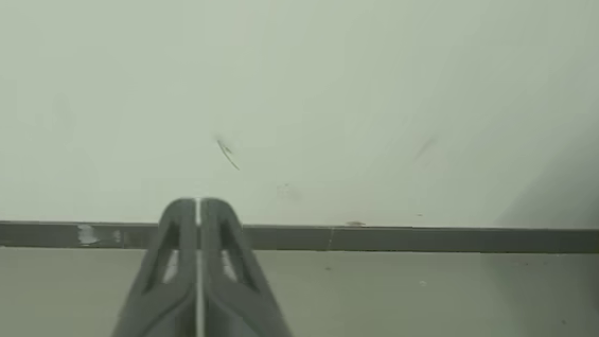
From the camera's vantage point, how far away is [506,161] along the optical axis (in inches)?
28.88

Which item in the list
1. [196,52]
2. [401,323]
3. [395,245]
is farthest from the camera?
[395,245]

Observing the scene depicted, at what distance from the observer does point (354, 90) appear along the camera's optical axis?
2.094 feet

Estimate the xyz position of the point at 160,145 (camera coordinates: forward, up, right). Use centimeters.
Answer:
(65.2, 2.8, -17.8)

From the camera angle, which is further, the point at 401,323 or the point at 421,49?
the point at 401,323

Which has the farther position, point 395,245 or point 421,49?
point 395,245

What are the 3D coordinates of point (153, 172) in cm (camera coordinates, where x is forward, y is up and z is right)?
(67.7, -0.6, -19.5)

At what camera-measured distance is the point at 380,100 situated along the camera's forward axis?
65.2 cm

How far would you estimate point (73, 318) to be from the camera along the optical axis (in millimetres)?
626

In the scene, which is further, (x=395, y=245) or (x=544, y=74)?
(x=395, y=245)

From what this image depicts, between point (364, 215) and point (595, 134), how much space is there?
305mm

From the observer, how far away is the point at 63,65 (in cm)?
56.7

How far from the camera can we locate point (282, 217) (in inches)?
29.74

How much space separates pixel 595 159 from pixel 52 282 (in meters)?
0.735

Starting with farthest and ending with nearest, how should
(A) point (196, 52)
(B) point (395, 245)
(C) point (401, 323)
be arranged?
1. (B) point (395, 245)
2. (C) point (401, 323)
3. (A) point (196, 52)

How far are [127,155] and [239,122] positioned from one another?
153mm

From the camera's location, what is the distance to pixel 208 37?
22.50 inches

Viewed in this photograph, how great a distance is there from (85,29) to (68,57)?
1.67 inches

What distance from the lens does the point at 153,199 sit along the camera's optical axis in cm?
70.6

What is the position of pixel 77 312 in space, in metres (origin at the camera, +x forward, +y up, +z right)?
(0.635, -0.185, -0.280)

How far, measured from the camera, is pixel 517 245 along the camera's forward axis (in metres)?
0.831

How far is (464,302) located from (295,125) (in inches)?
13.03

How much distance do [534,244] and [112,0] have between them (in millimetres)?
684
